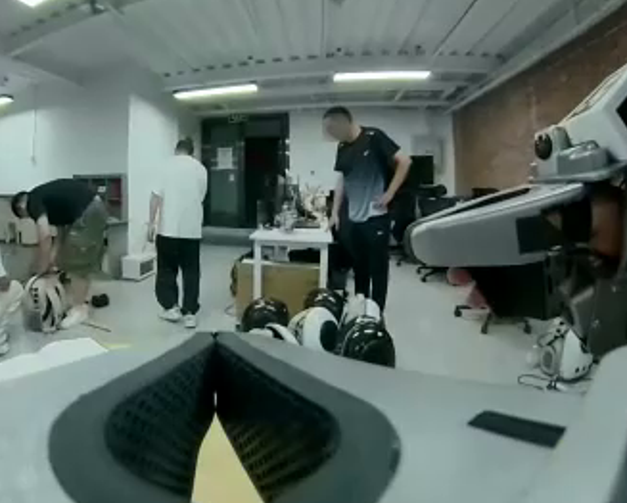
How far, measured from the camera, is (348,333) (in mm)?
1717

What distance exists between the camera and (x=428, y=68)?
142.05 inches

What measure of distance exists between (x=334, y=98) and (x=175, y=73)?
9.275 feet

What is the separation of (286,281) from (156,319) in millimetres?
1194

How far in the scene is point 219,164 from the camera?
16.259ft

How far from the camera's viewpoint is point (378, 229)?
91.27 inches

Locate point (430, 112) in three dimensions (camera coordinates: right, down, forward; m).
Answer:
(2.356, -2.491, 5.272)

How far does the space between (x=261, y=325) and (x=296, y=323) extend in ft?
0.701

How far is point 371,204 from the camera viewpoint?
91.08 inches

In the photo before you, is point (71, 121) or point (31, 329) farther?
point (71, 121)

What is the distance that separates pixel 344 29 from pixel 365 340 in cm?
320.4

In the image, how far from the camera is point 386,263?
239.6 cm

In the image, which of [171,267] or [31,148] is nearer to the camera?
[171,267]

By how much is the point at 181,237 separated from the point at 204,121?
12.176ft

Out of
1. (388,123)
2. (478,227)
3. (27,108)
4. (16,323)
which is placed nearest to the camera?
(478,227)

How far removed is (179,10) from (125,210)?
251.3 cm

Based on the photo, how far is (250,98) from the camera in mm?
4520

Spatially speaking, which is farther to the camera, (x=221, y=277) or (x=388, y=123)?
(x=388, y=123)

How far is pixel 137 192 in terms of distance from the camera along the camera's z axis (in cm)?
330.3

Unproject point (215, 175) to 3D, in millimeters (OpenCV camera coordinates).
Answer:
(-1752, -1381, 4984)

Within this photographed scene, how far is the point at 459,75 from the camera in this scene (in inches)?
165.43

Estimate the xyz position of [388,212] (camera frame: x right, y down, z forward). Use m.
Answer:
(0.586, -0.291, 2.335)

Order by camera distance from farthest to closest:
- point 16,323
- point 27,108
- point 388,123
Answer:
point 388,123
point 27,108
point 16,323
